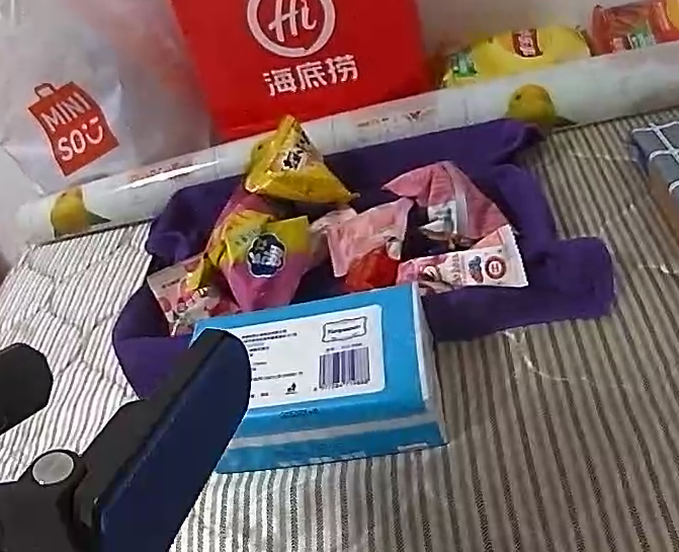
Input: For this image, determine the depth of the spot at pixel (180, 83).
Output: Somewhere near 64.1 centimetres.
Input: How much larger is the depth of the spot at pixel (237, 137) than that of the spot at pixel (72, 507)?
Output: Around 57.5 centimetres, I think.
Input: what is distance of the spot at pixel (549, 441) to the camera
Output: 34.4 centimetres or so.
Input: farther from camera: the blue box near (342, 369) or the spot at pixel (360, 180)?
Output: The spot at pixel (360, 180) is the farther one.
Input: please estimate depth for the spot at pixel (467, 364)
Output: 40.7 centimetres, roughly.
